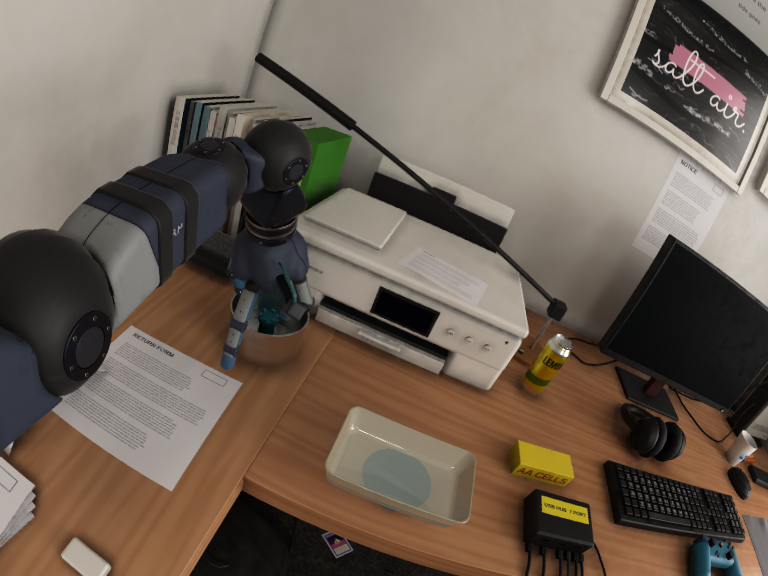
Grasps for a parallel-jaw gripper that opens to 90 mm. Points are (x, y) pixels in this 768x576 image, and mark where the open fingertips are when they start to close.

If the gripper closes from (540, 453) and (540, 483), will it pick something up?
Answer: Yes

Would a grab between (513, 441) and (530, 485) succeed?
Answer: Yes

